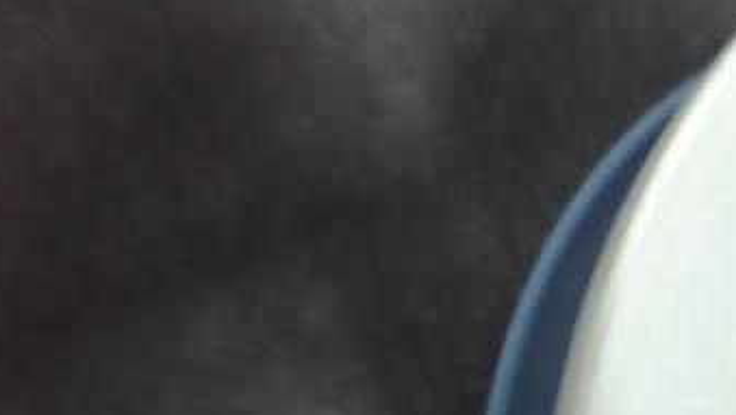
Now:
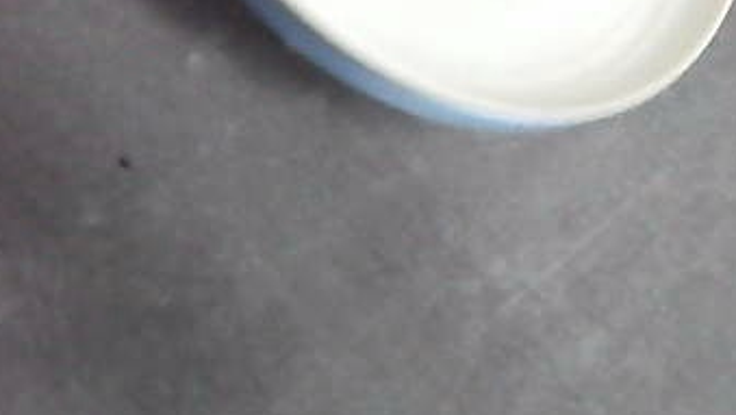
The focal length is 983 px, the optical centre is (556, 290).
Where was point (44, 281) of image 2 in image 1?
out of view
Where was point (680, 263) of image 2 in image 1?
out of view
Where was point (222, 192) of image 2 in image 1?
out of view
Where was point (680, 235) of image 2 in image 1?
out of view
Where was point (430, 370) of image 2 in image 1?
out of view
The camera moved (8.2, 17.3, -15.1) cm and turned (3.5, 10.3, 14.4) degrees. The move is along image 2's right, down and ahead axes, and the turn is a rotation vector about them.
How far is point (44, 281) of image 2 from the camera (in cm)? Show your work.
In image 1: out of view, so can't triangulate
Depth ≈ 27.7 cm
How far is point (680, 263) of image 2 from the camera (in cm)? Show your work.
In image 1: out of view, so can't triangulate
Depth ≈ 39.0 cm
